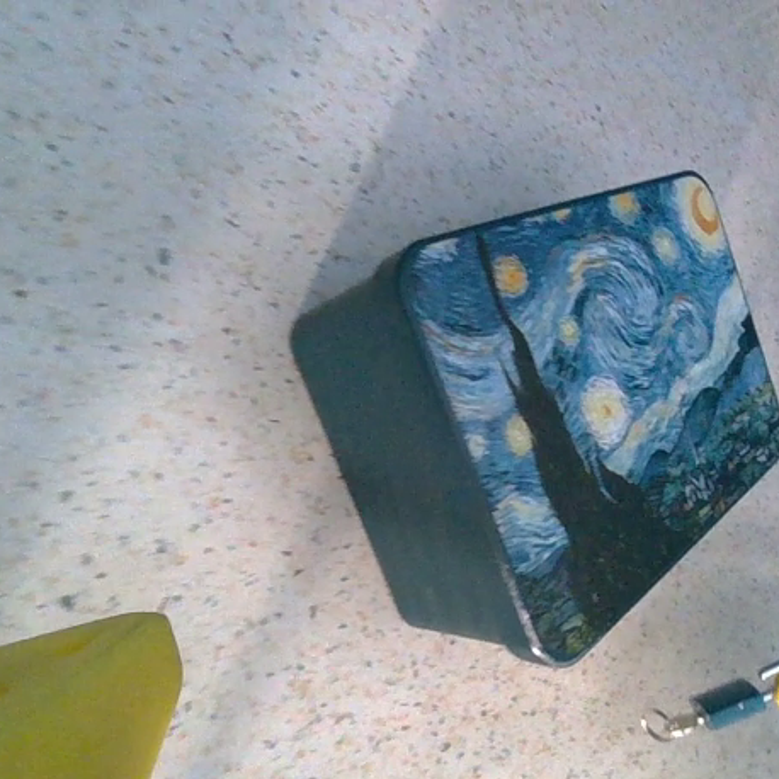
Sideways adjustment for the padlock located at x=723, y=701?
The horizontal offset in the image from the tool tip to the padlock located at x=723, y=701 is 102 millimetres right.
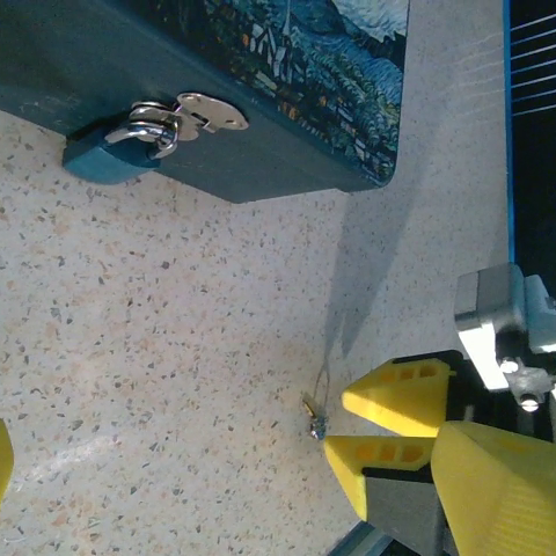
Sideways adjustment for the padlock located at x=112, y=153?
The horizontal offset in the image from the tool tip to the padlock located at x=112, y=153 is 35 millimetres left.
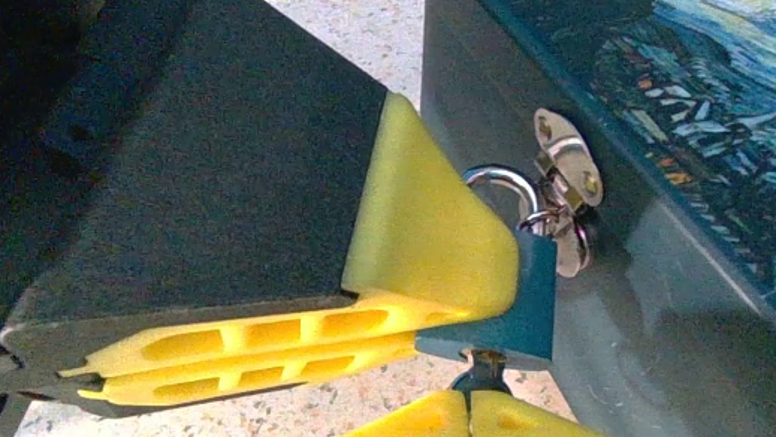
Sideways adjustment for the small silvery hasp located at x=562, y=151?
The horizontal offset in the image from the tool tip to the small silvery hasp located at x=562, y=151 is 18 millimetres right.
